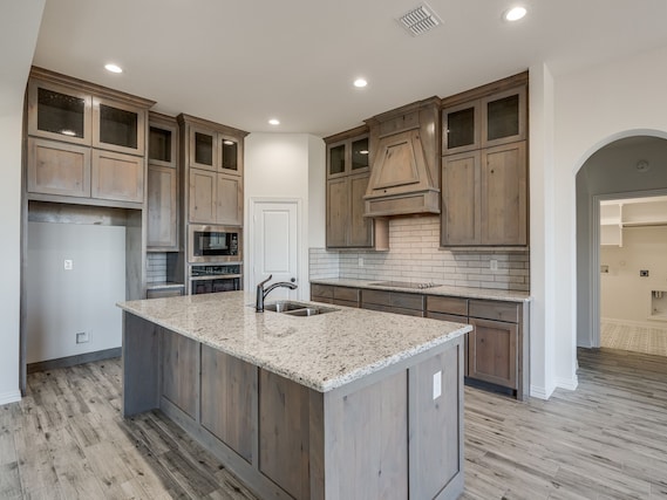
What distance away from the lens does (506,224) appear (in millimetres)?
3363

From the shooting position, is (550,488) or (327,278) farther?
(327,278)

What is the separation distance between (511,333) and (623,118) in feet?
6.74

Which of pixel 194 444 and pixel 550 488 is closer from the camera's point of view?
pixel 550 488

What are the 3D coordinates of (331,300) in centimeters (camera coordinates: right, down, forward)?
(-2, 65, 472)

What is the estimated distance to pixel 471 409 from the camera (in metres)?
2.94

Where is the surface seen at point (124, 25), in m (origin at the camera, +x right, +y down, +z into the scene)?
(-1.47, -1.59, 2.63)

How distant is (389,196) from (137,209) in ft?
9.03

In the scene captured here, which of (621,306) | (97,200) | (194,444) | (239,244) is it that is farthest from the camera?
(621,306)

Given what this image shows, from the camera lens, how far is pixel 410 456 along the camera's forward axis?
1.59 meters

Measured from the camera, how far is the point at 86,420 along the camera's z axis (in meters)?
2.85

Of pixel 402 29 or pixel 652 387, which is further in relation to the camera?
pixel 652 387

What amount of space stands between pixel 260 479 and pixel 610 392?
3161 mm

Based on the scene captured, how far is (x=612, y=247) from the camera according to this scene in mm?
6873

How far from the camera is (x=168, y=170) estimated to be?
4419 mm

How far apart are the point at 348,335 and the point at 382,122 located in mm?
3248

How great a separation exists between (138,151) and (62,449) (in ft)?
9.09

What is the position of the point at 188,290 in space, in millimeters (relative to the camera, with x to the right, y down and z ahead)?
(-1707, 484, 4358)

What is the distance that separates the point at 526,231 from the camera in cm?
324

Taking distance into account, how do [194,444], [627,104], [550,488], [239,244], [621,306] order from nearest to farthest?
[550,488] < [194,444] < [627,104] < [239,244] < [621,306]

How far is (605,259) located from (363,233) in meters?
5.42

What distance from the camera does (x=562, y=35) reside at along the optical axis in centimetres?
265

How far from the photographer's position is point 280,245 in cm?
502
